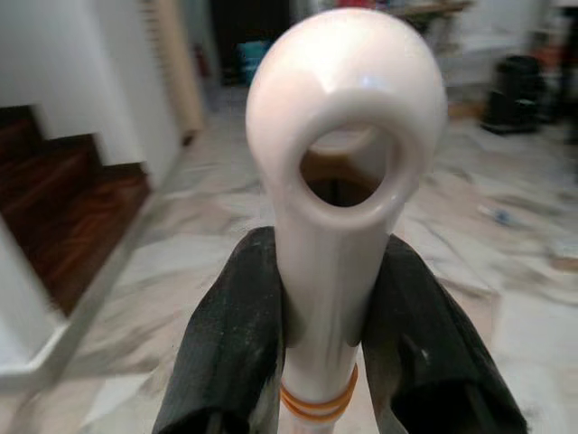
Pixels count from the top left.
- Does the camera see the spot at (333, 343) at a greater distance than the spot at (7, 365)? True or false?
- false
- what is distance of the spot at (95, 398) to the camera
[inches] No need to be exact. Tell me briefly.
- The depth is 37 inches.
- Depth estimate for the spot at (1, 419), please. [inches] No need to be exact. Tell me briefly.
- It's 37 inches away.
